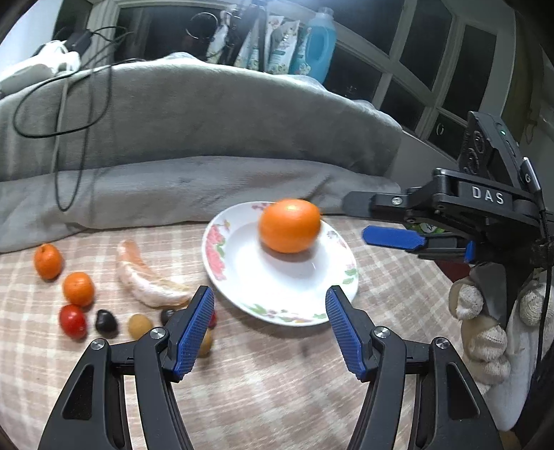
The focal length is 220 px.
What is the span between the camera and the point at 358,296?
0.258 metres

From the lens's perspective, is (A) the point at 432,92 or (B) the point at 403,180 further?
(A) the point at 432,92

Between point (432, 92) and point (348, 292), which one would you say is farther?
point (432, 92)

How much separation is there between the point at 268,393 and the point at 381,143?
44.8cm

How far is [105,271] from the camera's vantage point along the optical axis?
18.1 centimetres

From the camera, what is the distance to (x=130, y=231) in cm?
23.3

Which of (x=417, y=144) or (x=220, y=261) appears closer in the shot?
(x=220, y=261)

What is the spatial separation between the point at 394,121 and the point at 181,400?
559 millimetres

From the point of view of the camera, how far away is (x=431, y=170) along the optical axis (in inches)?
21.99

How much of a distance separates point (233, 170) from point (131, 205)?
141 millimetres

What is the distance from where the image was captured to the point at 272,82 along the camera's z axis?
24.7cm

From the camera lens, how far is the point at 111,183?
0.658 feet

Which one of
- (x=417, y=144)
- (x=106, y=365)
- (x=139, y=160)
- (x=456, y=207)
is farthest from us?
(x=417, y=144)

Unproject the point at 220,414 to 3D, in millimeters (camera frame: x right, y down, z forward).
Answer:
(-43, 147, 119)

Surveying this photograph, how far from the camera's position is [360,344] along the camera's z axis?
6.8 cm

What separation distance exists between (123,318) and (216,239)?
0.129m

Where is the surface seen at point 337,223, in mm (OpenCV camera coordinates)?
(104, -2, 369)

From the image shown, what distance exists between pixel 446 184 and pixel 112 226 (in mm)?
320

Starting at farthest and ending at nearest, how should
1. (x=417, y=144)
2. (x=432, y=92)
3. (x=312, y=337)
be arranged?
(x=432, y=92)
(x=417, y=144)
(x=312, y=337)

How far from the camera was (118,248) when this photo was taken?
0.190 meters

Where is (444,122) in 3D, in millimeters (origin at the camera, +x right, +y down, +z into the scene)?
(1458, -900, 1341)

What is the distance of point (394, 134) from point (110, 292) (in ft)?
1.747

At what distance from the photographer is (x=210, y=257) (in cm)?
20.5
